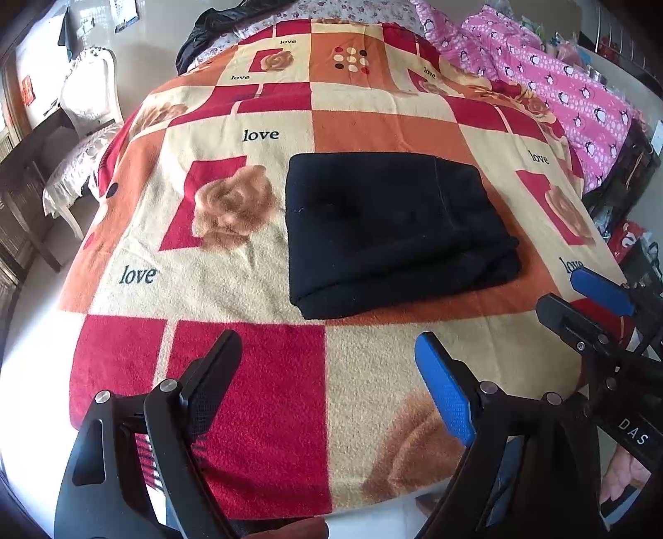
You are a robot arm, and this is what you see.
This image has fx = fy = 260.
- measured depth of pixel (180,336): 0.183 m
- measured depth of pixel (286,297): 0.205 m
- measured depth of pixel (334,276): 0.173 m
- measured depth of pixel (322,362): 0.177 m
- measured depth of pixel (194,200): 0.273 m
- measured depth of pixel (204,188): 0.280 m
